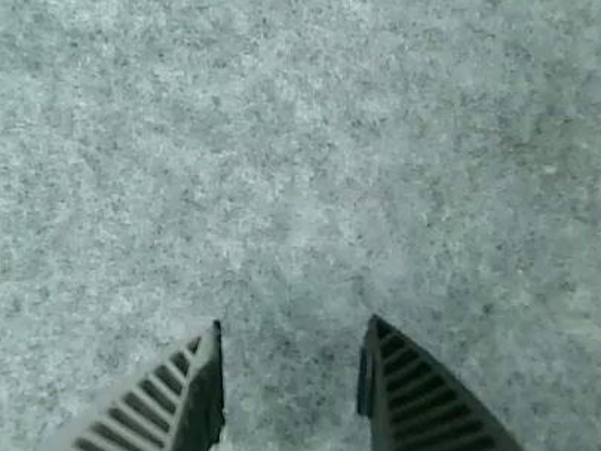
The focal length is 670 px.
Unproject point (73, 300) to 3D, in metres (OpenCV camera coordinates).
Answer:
(-0.059, 0.020, 0.173)

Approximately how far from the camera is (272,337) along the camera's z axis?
0.568 feet

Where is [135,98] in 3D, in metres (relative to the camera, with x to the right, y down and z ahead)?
(-0.044, -0.034, 0.181)

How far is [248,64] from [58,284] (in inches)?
3.02

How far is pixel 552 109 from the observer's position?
0.598 feet

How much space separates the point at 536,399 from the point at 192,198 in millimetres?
104

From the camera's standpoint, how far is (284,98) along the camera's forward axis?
0.182m

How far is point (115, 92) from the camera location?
18.1 cm

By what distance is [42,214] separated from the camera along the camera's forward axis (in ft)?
0.578

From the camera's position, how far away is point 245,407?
0.170m

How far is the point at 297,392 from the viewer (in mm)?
171

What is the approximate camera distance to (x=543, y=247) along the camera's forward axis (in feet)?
0.585

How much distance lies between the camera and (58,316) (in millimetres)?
172

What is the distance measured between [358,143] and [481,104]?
3.5 centimetres

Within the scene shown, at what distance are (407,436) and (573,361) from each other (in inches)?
3.69

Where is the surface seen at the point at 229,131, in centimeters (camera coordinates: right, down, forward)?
(-1.9, -2.5, 18.0)

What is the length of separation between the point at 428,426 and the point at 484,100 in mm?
108

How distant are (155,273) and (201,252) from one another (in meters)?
0.013
